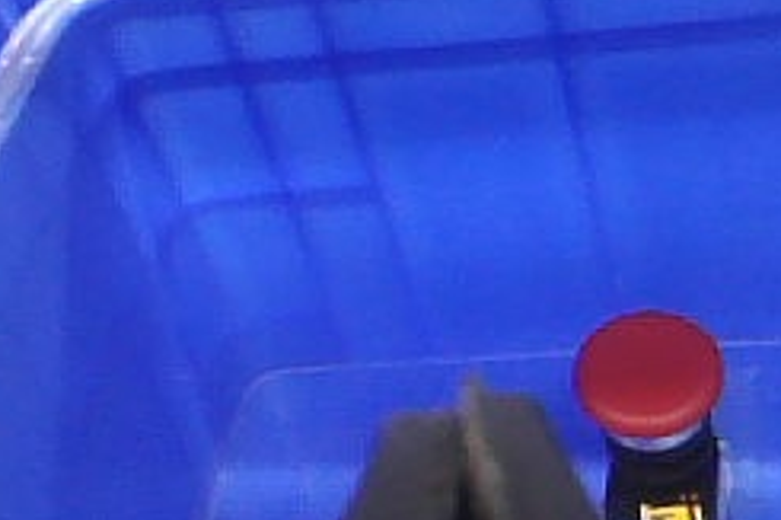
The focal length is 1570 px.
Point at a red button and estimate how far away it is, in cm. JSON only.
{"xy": [651, 371], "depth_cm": 40.2}
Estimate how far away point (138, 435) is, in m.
0.45
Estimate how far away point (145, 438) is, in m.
0.46
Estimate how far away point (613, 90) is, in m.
0.44
